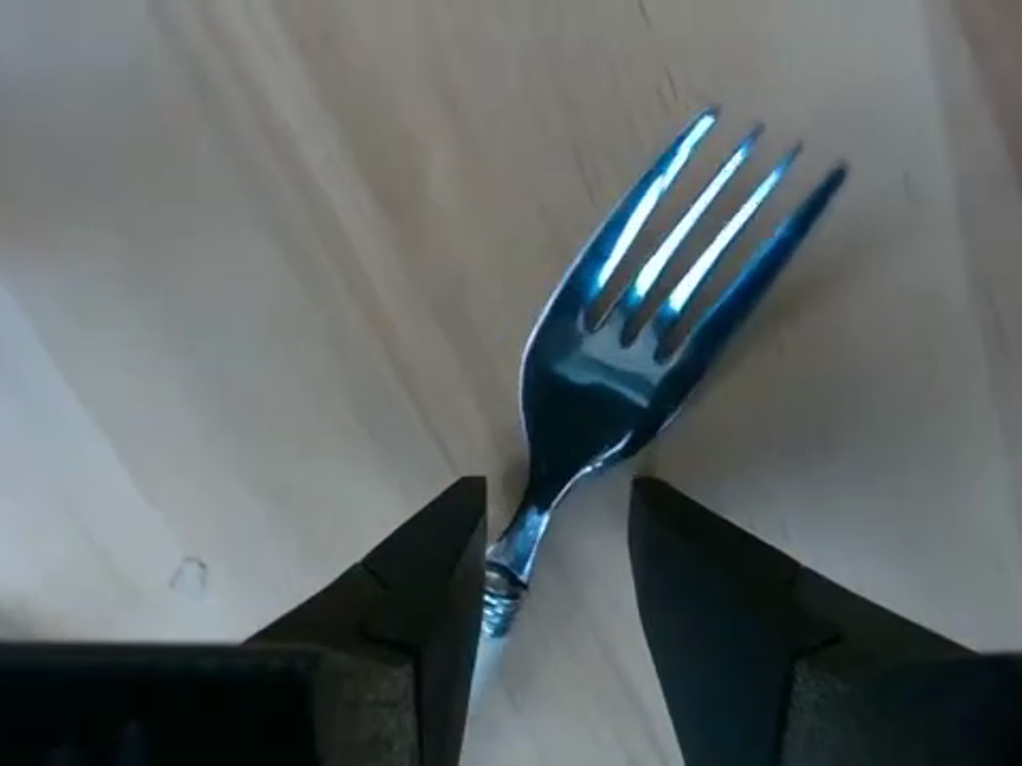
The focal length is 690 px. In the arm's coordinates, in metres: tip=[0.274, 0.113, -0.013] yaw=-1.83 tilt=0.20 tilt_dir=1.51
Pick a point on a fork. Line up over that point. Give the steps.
Fork: pixel (610, 373)
Going straight down, the gripper lands at: (570, 508)
Offset right in the image ≈ 0.005 m
Offset up in the image ≈ 0.026 m
Image right, in the arm's axes = (cos(yaw), sin(yaw)) = (cos(-1.83), sin(-1.83)) = (-0.256, -0.967)
Image up, in the arm's axes = (-sin(yaw), cos(yaw)) = (0.967, -0.256)
Move = offset right · image right + offset up · image up = 0.005 · (-0.256, -0.967) + 0.026 · (0.967, -0.256) = (0.024, -0.011) m
Target = tip + move = (0.274, 0.113) + (0.024, -0.011) = (0.298, 0.102) m
Length of the move = √(0.024² + (-0.011)²) = 0.026 m
Lined up already (within 0.02 m)? 0.026 ≥ 0.02, so no
